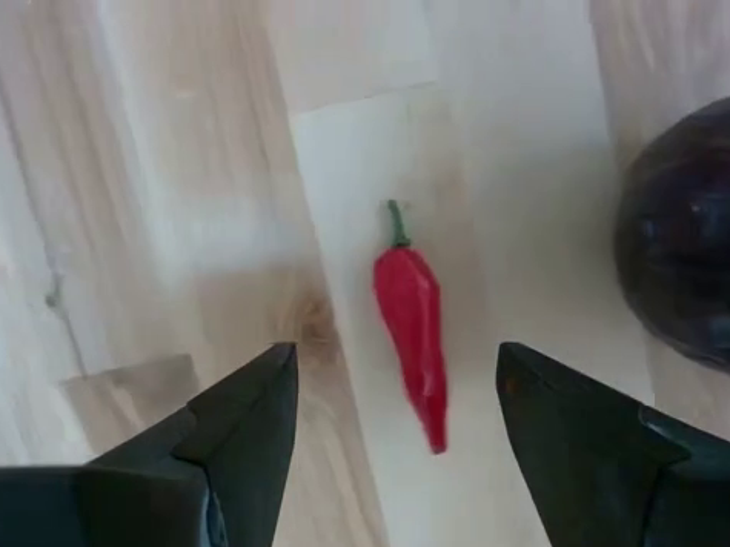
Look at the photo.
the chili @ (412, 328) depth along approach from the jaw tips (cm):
3
